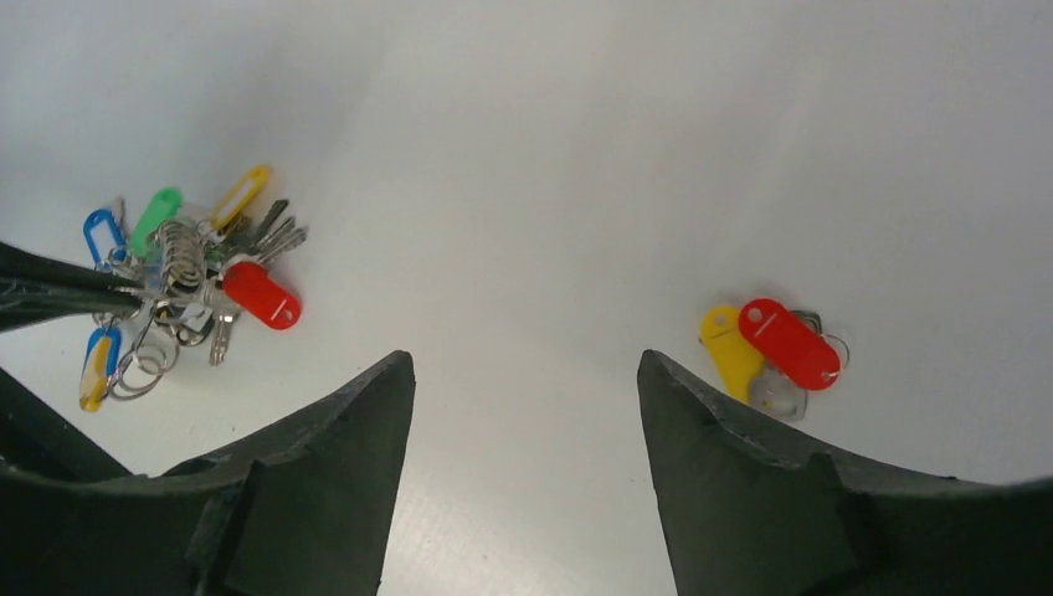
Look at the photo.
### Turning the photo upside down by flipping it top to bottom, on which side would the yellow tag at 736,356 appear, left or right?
right

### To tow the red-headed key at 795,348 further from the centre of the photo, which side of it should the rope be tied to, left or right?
right

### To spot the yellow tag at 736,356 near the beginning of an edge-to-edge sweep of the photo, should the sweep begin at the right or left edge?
right

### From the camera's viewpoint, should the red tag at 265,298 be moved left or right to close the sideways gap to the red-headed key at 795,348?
right

